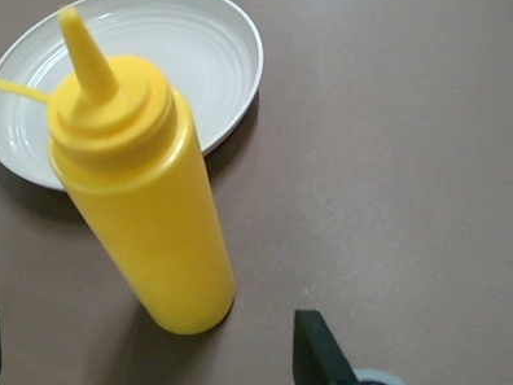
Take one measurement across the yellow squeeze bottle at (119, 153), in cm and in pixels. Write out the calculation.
True span ~ 4.6 cm
Opposite edges: (71, 200), (180, 95)
Span in the image = sqrt((180 - 71)**2 + (200 - 95)**2) = 151 px
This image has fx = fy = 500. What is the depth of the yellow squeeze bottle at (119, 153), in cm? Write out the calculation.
Distance from the camera = focal length * true span / span in the image = 500 * 4.6 / 151 = 15.2 cm
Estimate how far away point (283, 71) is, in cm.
35.2
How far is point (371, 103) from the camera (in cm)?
32.0
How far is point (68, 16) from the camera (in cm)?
12.3
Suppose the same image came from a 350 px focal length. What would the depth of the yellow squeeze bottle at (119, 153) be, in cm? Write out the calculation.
Distance from the camera = focal length * true span / span in the image = 350 * 4.6 / 151 = 10.7 cm
